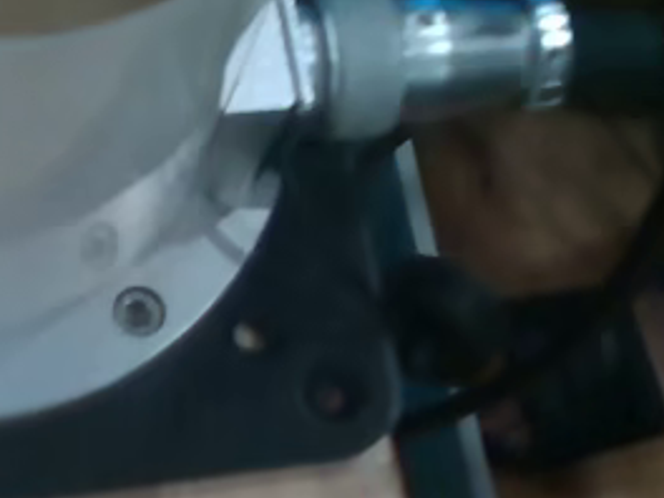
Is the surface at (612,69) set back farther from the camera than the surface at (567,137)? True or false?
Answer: false
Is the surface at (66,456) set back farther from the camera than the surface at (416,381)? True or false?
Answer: false
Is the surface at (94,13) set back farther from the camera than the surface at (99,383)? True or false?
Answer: false
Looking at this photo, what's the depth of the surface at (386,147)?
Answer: 25.0 centimeters
